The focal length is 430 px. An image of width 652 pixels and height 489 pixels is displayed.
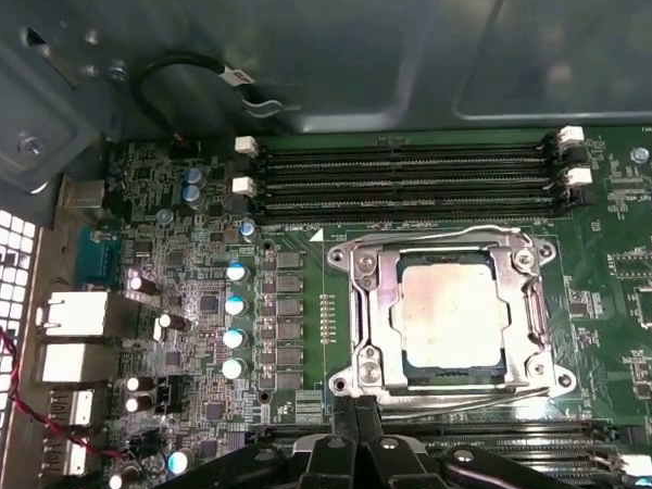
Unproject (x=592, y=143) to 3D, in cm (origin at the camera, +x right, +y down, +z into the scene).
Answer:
(13.2, -5.0, 21.0)

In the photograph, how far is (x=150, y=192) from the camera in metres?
0.213

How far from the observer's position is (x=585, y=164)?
20.7 centimetres

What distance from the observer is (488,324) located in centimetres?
18.1

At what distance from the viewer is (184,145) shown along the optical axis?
20.7 centimetres

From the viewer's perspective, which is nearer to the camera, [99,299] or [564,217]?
[99,299]

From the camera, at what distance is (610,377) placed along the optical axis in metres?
0.181

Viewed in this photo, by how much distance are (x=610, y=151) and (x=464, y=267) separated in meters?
0.099

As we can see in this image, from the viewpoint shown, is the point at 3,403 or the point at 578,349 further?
the point at 578,349

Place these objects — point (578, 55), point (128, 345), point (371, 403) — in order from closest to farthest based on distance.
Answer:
point (371, 403) < point (578, 55) < point (128, 345)

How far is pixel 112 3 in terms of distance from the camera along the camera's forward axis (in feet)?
0.459

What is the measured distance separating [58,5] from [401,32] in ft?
0.374

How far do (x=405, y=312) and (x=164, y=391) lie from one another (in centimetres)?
10.7

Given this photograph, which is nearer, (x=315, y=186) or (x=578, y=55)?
(x=578, y=55)

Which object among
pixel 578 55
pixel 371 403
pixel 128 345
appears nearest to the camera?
pixel 371 403

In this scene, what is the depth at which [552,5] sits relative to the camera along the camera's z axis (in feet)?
0.469

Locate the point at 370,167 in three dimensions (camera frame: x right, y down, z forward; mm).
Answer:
(21, -37, 207)

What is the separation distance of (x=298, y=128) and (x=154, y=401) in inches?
5.56

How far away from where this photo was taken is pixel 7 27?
0.121m

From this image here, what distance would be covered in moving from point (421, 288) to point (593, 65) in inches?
4.51

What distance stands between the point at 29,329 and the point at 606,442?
0.746 feet

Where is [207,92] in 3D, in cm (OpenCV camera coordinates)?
(-5.1, -6.5, 18.4)

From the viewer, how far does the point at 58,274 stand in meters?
0.178
